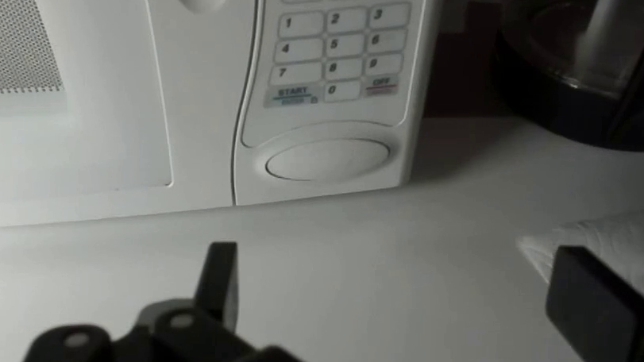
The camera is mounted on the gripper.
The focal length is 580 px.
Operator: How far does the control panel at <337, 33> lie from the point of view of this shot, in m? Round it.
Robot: roughly 0.25 m
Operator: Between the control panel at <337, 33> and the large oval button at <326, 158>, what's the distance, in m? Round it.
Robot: roughly 0.07 m
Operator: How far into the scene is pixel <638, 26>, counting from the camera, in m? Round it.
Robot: roughly 0.35 m
